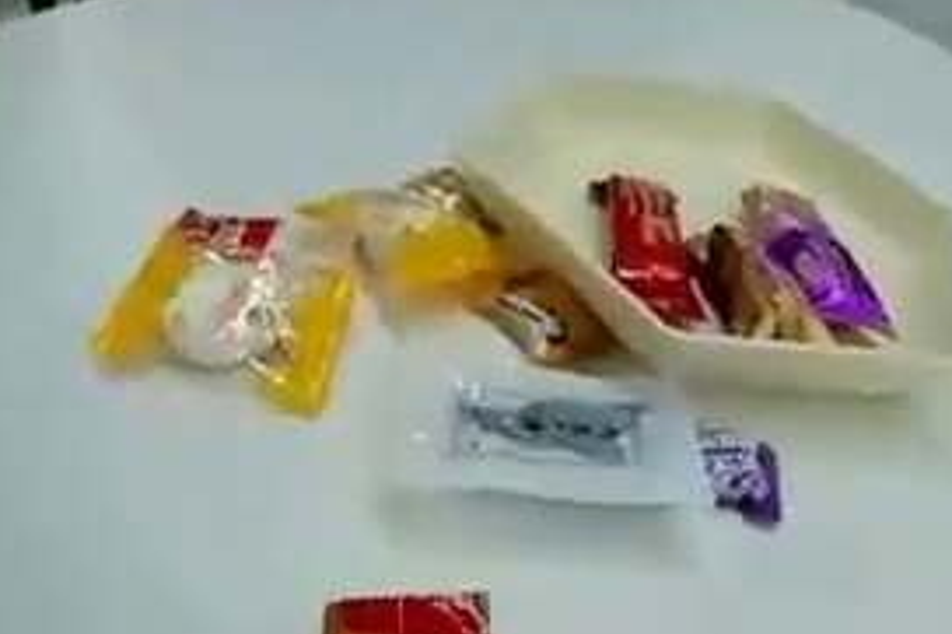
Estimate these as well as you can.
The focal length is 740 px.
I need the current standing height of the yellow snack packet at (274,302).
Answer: It stands 2.1 centimetres high.
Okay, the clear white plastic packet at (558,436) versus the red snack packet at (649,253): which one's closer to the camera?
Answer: The clear white plastic packet, I think.
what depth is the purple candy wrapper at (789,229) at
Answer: I'd estimate 25.6 centimetres.
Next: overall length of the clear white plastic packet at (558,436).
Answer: About 8.3 centimetres.
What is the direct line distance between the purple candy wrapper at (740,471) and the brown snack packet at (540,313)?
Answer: Around 7.9 centimetres, point to point.
